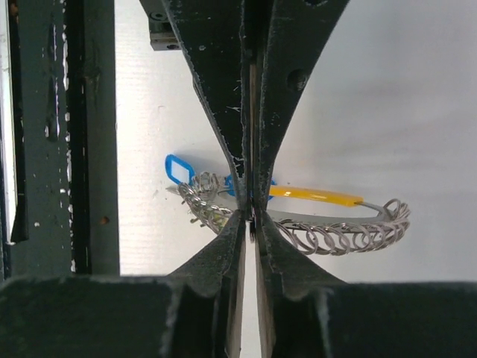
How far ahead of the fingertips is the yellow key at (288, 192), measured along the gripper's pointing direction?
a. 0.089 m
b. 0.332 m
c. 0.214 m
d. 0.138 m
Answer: a.
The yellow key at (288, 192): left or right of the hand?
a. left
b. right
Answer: b.
